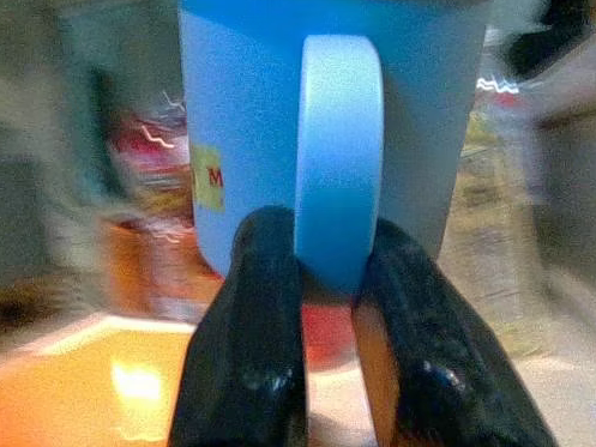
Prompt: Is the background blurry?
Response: Yes, it is.

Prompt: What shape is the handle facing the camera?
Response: A narrow, rounded loop

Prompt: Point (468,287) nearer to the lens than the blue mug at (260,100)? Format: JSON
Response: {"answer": false}

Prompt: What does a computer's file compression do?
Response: It makes files take up less storage space by encoding their data more efficiently.

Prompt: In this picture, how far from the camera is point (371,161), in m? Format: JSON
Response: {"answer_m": 0.08}

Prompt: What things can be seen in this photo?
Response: A blue mug, two black gripper fingers, an orange surface and a blurry background

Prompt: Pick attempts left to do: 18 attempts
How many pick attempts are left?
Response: 18 attempts

